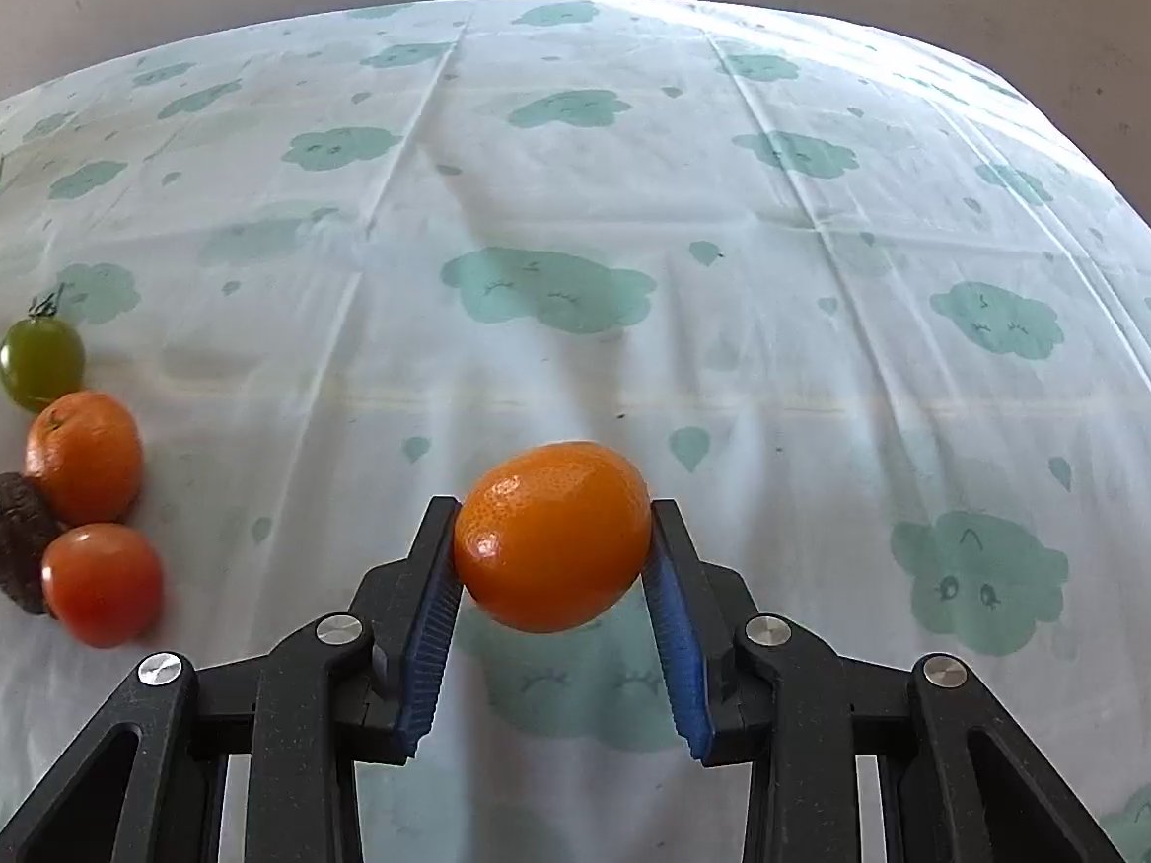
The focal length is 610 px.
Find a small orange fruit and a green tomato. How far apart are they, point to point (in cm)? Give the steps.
Small orange fruit: pixel (555, 528), depth: about 9.8 cm
Green tomato: pixel (40, 350), depth: about 15.4 cm
Offset in the image plane: about 17.8 cm
Depth offset = 15.4 - 9.8 = 5.6 cm
Total distance = sqrt(offset in the image plane^2 + depth offset^2) = sqrt(17.8^2 + 5.6^2) = 18.7 cm
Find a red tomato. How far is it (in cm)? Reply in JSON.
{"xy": [101, 573], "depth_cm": 10.9}
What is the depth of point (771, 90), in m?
0.328
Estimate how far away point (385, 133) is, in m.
0.289
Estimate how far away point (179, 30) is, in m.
0.645
